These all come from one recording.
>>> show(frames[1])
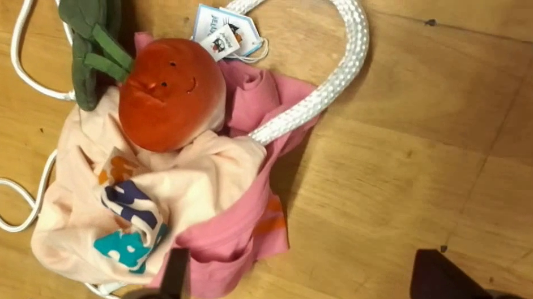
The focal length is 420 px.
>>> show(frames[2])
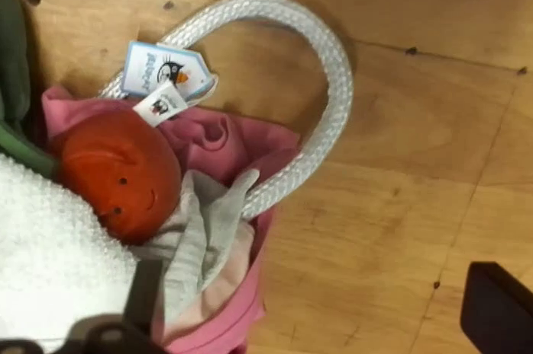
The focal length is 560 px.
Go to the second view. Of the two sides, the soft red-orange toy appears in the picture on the left.
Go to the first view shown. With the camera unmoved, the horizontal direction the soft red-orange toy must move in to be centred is right.
